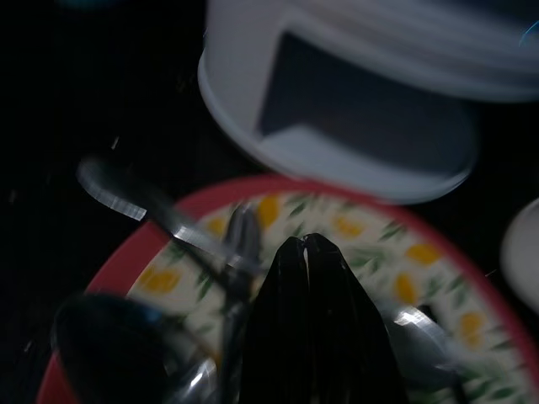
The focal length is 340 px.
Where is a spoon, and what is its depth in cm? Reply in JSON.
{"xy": [141, 337], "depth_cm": 12.6}
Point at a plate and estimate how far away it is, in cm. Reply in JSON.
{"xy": [401, 260], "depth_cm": 18.7}
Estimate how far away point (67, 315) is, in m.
0.119
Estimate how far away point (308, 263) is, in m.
0.091
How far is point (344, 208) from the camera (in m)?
0.196
